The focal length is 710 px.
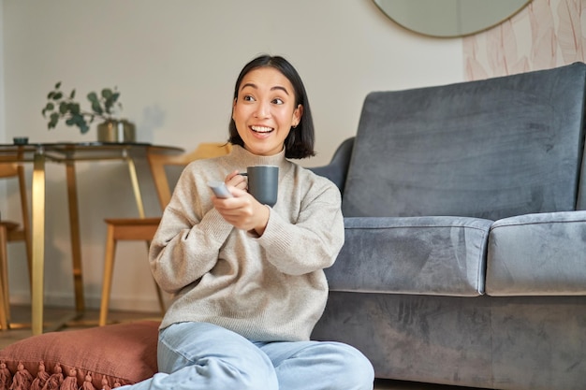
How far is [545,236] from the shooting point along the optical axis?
5.03 ft

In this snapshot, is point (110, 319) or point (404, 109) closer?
point (404, 109)

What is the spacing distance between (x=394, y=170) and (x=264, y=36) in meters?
1.18

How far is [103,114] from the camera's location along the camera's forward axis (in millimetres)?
3473

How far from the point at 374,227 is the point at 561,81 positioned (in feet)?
2.76

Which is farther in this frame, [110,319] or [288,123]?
[110,319]

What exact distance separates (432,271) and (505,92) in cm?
83

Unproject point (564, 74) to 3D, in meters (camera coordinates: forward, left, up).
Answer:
(2.16, -0.83, 0.37)

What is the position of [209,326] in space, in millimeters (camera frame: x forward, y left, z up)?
(1409, 167, -263)

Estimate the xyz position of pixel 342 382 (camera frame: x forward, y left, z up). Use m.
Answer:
(1.35, -0.09, -0.36)

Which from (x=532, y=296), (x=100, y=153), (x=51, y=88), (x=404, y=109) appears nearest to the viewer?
(x=532, y=296)

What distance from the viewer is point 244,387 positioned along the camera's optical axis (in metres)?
1.23

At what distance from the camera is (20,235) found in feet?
10.8

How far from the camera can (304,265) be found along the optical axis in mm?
1422

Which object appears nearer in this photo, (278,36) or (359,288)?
(359,288)

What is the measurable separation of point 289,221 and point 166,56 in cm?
206

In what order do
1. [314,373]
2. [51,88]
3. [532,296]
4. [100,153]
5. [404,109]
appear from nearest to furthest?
[314,373] → [532,296] → [404,109] → [100,153] → [51,88]

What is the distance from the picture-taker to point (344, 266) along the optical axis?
1.75m

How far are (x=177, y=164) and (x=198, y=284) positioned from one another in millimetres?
1740

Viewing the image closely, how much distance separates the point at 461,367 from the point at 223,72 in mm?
1988

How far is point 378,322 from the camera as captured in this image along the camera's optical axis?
179 centimetres

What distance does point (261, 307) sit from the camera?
147cm

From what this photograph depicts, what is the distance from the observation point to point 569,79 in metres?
2.14
